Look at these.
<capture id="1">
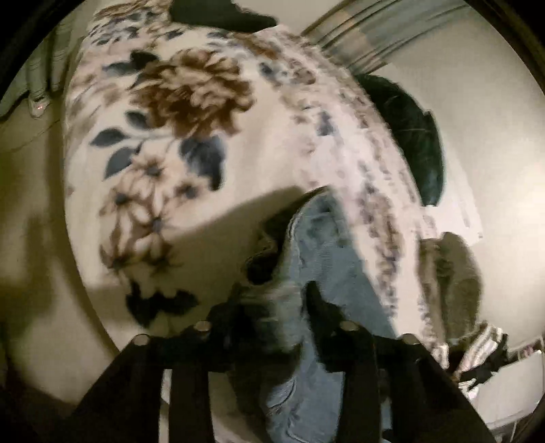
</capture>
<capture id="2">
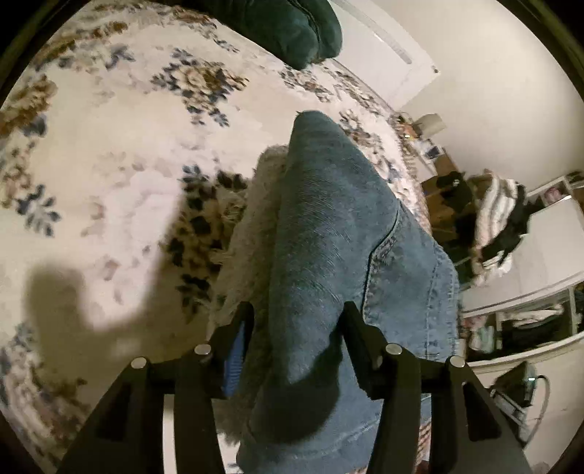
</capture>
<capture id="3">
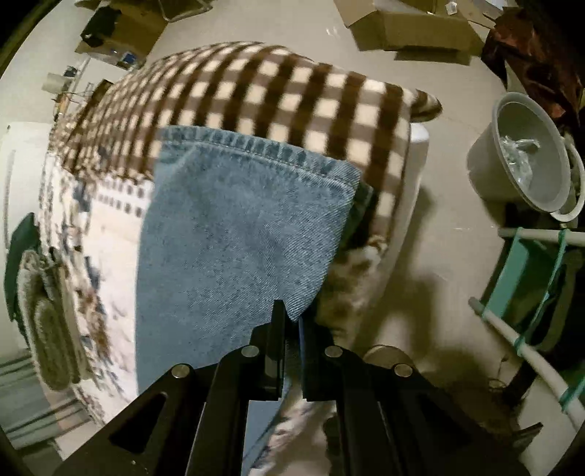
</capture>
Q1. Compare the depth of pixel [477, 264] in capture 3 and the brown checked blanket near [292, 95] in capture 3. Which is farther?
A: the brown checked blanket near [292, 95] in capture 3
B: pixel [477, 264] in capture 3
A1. B

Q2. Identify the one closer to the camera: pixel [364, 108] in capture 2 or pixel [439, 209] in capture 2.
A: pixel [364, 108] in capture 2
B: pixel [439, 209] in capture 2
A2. A

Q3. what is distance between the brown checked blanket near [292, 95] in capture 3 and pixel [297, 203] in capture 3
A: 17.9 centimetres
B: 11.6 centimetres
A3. B

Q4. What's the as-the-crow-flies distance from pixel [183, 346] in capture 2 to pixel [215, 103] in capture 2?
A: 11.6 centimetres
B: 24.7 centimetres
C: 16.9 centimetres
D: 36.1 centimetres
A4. D

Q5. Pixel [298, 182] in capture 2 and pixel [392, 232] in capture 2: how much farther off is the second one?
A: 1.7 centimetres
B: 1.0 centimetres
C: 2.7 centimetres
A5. C

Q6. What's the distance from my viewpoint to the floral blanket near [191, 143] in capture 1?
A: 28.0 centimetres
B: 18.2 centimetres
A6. B

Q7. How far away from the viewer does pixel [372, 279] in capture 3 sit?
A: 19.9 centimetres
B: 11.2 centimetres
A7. A

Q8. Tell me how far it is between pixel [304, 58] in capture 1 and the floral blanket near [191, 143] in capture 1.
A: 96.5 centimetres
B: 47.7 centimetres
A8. B

